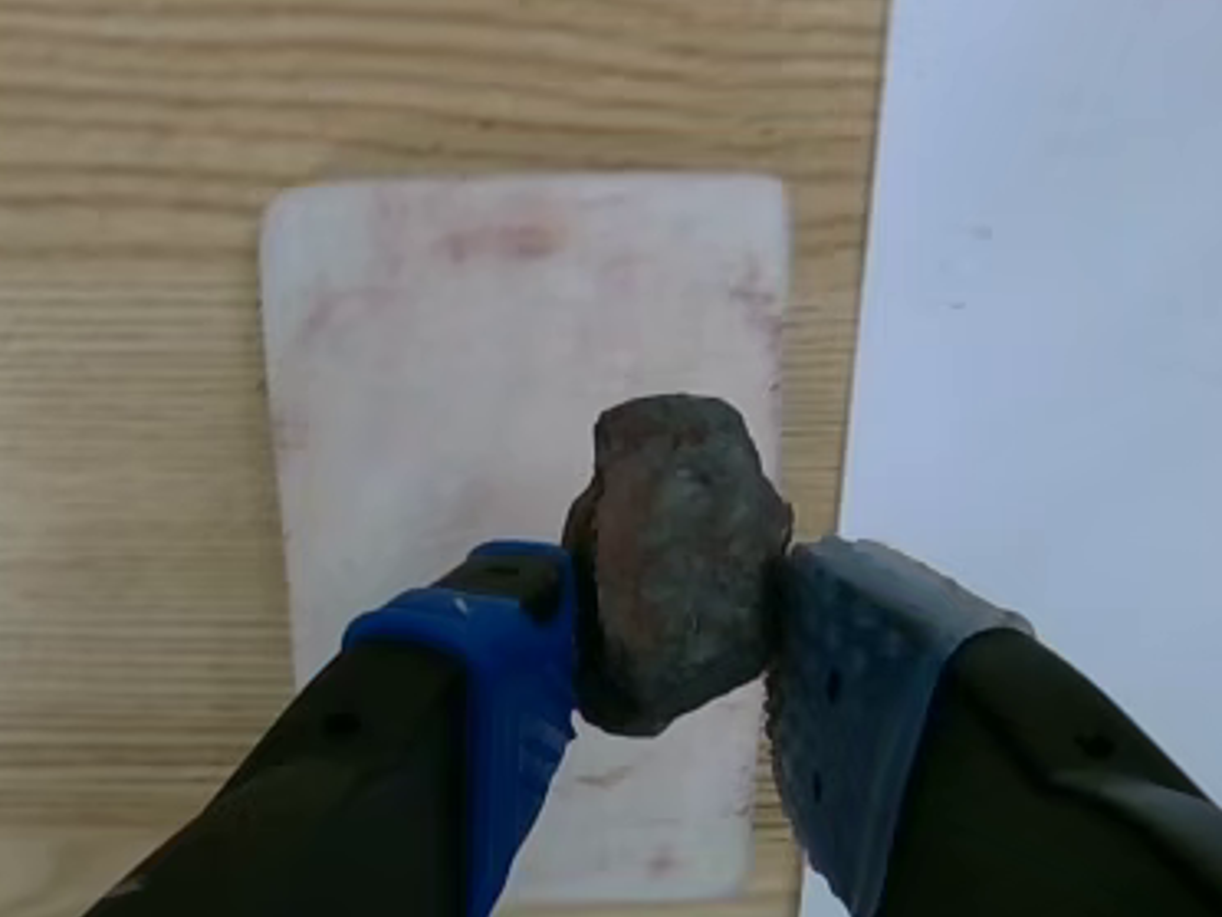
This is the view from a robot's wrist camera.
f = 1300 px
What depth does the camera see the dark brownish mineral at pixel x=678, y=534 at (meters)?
0.126 meters
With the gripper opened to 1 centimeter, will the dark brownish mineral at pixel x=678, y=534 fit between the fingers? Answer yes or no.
No
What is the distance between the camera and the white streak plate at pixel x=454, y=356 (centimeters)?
15.1 centimeters
